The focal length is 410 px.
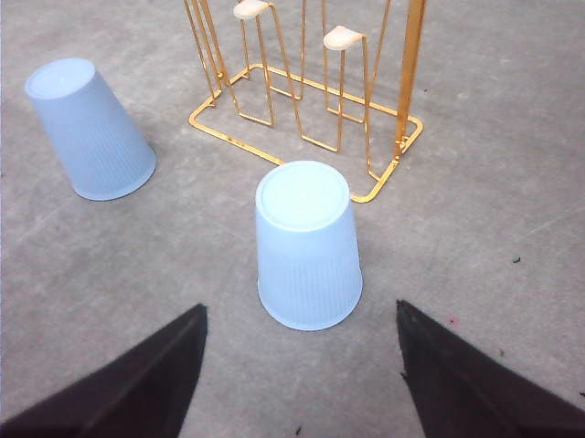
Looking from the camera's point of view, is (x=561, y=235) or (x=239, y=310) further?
(x=561, y=235)

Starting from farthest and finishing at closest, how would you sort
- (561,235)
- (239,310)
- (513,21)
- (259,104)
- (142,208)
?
(513,21) > (259,104) > (142,208) > (561,235) > (239,310)

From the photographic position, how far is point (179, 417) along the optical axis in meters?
0.103

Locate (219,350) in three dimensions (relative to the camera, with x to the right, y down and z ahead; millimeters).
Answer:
(-58, 97, 301)

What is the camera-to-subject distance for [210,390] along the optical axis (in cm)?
28.4

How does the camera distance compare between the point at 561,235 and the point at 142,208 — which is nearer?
the point at 561,235

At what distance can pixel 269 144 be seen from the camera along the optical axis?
0.431m

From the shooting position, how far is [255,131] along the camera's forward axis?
0.445 metres

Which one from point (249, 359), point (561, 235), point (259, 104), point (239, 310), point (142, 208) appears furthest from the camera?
point (259, 104)

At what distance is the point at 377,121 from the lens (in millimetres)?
442

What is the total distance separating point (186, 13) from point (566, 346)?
0.622m

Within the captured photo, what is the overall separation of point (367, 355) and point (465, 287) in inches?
3.70

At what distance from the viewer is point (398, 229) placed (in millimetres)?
355

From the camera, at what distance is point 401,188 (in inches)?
15.06

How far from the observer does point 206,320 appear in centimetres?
12.7

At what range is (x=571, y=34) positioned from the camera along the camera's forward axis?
0.515 meters

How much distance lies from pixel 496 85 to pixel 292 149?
0.243 m

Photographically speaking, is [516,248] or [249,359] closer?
[249,359]

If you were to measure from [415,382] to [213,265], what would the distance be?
25.9 cm

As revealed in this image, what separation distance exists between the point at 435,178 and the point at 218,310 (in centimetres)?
22.8

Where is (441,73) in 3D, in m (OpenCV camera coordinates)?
(0.164, -0.168, 0.483)

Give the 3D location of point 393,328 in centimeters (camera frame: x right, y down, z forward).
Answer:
(6.8, 8.1, 30.2)

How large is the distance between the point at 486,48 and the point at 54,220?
516 mm
